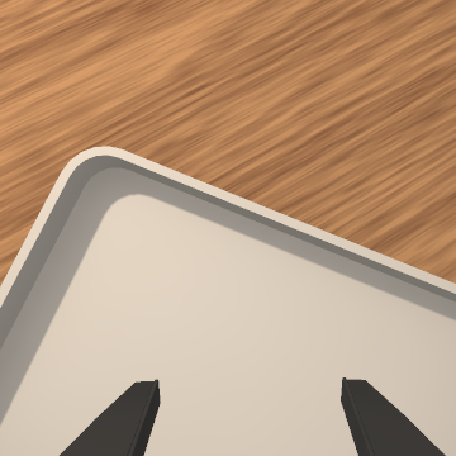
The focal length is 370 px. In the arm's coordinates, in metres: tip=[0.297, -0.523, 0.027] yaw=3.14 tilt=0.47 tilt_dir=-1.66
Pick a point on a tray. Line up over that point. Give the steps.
Tray: pixel (231, 332)
Spot straight below the gripper: (246, 368)
Gap right in the image ~ -0.005 m
Gap up in the image ~ 0.011 m
Image right, in the arm's axes = (cos(yaw), sin(yaw)) = (cos(3.14), sin(3.14)) = (-1.000, 0.002)
Image up, in the arm's axes = (-sin(yaw), cos(yaw)) = (-0.002, -1.000)
Move = gap right * image right + gap up * image up = -0.005 * (-1.000, 0.002) + 0.011 * (-0.002, -1.000) = (0.005, -0.011) m
New position = tip + move = (0.297, -0.523) + (0.005, -0.011) = (0.302, -0.534) m
Length of the move = sqrt(0.005**2 + (-0.011)**2) = 0.012 m
Already lined up (within 0.02 m)? 0.012 < 0.02, so yes
